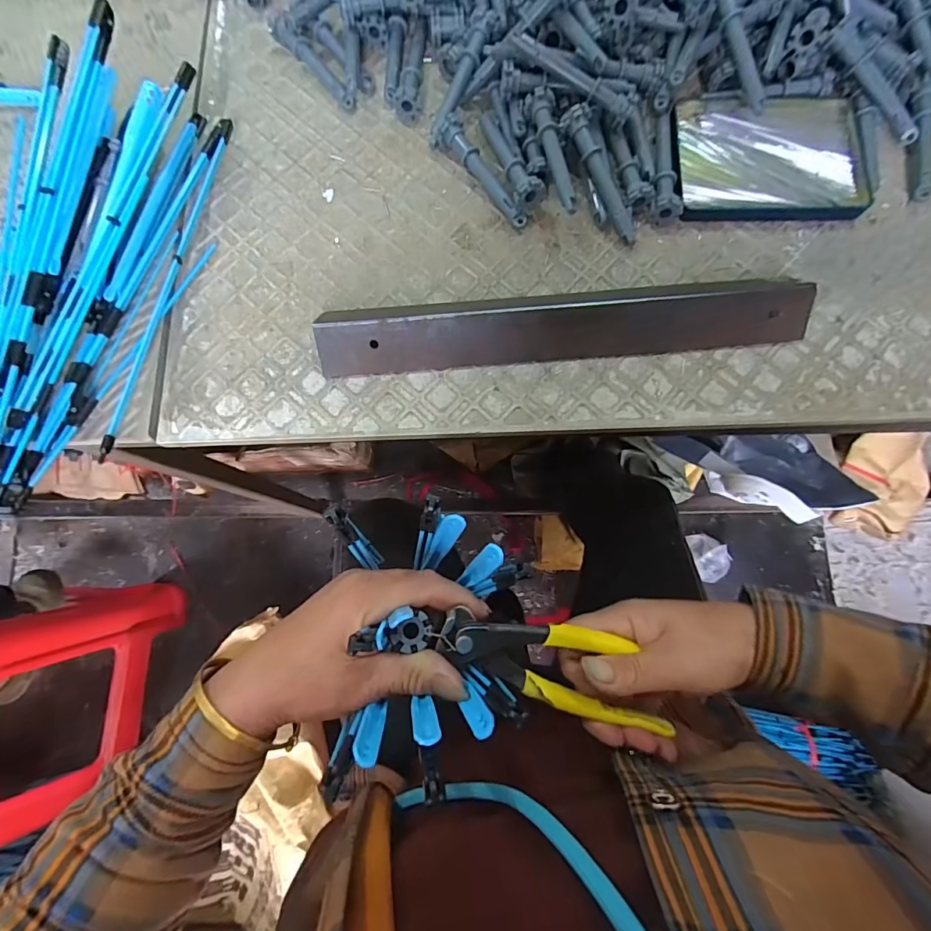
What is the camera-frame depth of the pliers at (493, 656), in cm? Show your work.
Edges: (448, 613), (674, 736)
True size across the view ≈ 14.7 cm
Size in pixels = √((674 − 448)² + (736 − 613)²) = 257 px
Focal length ≈ 460 px
Distance = focal length × true size ÷ size in pixels = 460 × 14.7 ÷ 257 = 26.3 cm
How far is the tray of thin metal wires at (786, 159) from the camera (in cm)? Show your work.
Edges: (678, 159), (862, 160)
True size across the view ≈ 13.3 cm
Size in pixels = √((862 − 678)² + (160 − 159)²) = 184 px
Distance = focal length × true size ÷ size in pixels = 460 × 13.3 ÷ 184 = 33.2 cm
